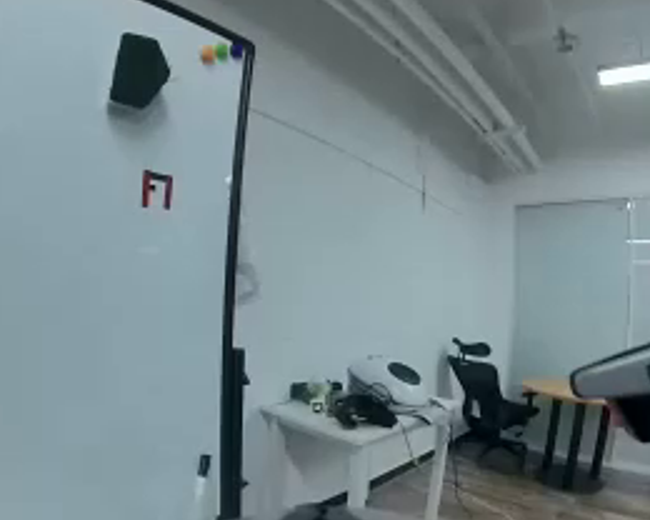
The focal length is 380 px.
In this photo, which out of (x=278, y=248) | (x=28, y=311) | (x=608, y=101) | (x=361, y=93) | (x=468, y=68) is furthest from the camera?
(x=608, y=101)

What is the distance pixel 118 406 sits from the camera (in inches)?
18.84

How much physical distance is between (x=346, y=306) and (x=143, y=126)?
1.726 m

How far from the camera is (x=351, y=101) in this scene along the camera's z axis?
7.585ft

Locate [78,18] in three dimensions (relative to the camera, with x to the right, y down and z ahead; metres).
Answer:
(-0.356, -0.374, 0.467)

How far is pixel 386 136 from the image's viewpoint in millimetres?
2534

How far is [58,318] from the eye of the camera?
1.424ft

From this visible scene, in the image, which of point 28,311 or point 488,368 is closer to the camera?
point 28,311

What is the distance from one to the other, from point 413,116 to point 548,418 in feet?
8.859

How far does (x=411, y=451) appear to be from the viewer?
2.580 metres

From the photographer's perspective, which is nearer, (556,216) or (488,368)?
(488,368)

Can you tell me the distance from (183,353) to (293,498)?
5.567 feet

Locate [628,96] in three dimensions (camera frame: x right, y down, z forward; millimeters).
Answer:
(2613, -1508, 2758)

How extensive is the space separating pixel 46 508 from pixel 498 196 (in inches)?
156.31

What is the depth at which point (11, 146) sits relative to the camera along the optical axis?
0.402m

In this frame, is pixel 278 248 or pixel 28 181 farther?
pixel 278 248

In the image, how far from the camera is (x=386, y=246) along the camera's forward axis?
2.450 meters

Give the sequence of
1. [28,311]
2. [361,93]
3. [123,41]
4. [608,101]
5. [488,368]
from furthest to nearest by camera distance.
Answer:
1. [608,101]
2. [488,368]
3. [361,93]
4. [123,41]
5. [28,311]

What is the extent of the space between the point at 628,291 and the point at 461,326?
1470mm

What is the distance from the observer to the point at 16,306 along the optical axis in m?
0.395

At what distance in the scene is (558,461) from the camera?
8.546 ft

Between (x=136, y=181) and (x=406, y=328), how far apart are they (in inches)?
89.26

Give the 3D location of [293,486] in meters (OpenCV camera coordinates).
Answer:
(-0.164, 1.230, 1.816)
